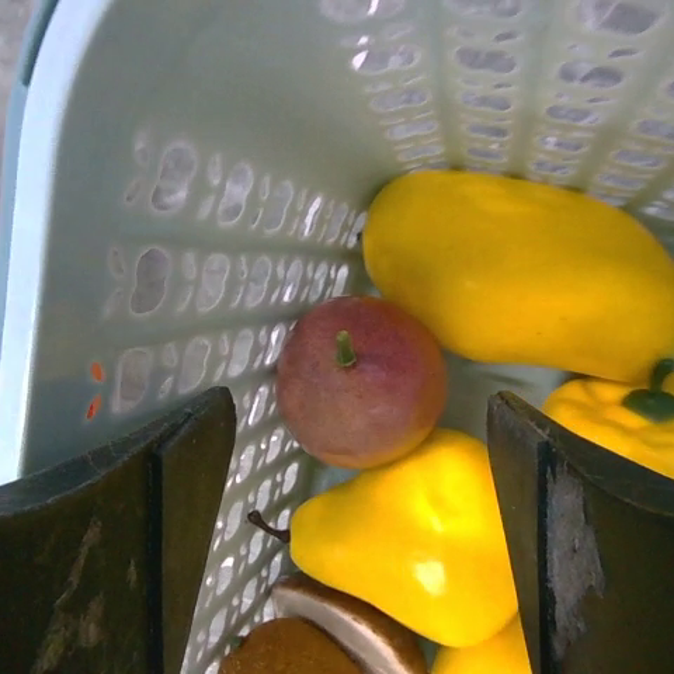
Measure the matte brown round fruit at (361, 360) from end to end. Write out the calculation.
Real size ≈ 5.7 cm
Opposite edges: (361, 298), (361, 468)
Apparent size = 468 - 298 = 170 px
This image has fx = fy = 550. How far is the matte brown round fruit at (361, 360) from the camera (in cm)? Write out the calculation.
Distance from the camera = focal length * real size / apparent size = 550 * 5.7 / 170 = 18.4 cm
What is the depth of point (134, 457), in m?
0.09
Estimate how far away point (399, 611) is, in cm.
18.4
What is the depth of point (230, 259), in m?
0.15
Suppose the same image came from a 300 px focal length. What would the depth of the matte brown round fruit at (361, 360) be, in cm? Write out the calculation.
Distance from the camera = focal length * real size / apparent size = 300 * 5.7 / 170 = 10.1 cm
